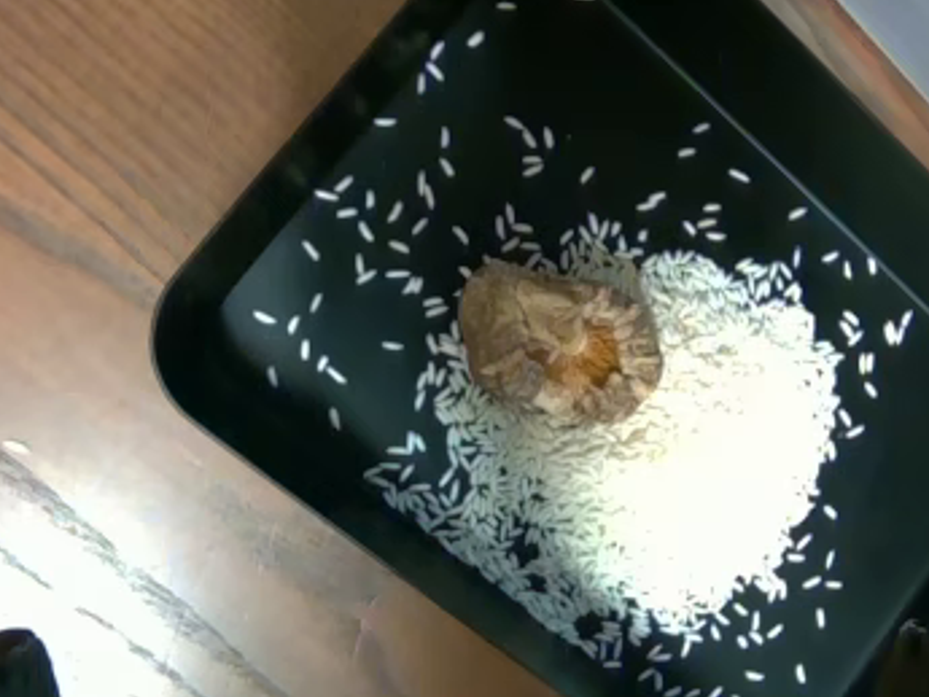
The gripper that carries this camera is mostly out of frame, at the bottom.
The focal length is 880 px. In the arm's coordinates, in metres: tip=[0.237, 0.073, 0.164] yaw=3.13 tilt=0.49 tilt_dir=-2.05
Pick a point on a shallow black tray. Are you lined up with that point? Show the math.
Shallow black tray: at (628, 65)
Spot straight below the gripper: (332, 458)
Gap right in the picture ≈ 0.092 m
Gap up in the picture ≈ 0.123 m
Picture right, in the arm's axes = (cos(yaw), sin(yaw)) = (cos(3.13), sin(3.13)) = (-1.000, 0.012)
Picture up, in the arm's axes = (-sin(yaw), cos(yaw)) = (-0.012, -1.000)
Move = gap right × picture right + gap up × picture up = 0.092 × (-1.000, 0.012) + 0.123 × (-0.012, -1.000) = (-0.093, -0.122) m
New position = tip + move = (0.237, 0.073) + (-0.093, -0.122) = (0.144, -0.049) m
Distance to move = √((-0.093)² + (-0.122)²) = 0.153 m
Lined up (within 0.02 m)? 0.153 ≥ 0.02, so no
